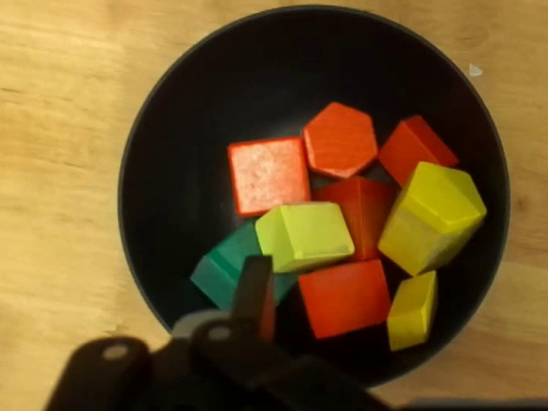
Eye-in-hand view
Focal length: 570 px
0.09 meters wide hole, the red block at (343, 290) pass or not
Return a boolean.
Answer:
true
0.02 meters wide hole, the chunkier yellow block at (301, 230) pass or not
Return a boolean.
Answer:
false
